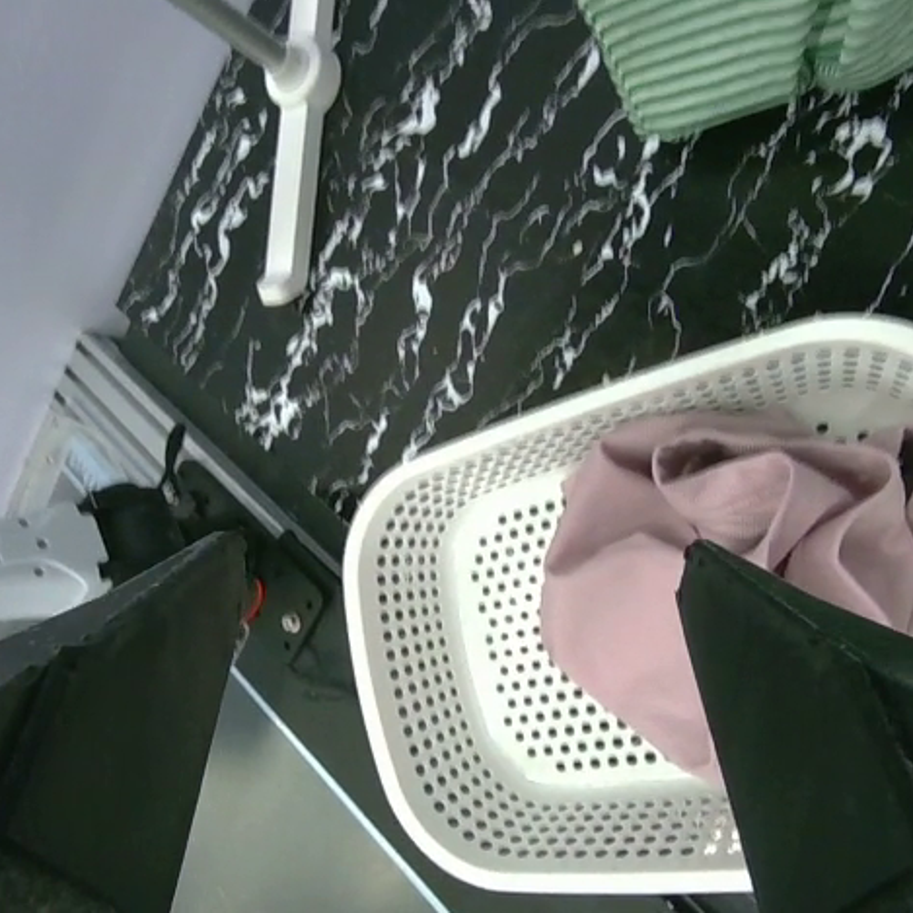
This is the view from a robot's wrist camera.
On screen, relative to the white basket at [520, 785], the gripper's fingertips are higher.
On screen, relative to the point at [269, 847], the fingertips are higher.
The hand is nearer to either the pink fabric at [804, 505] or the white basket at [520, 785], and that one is the pink fabric.
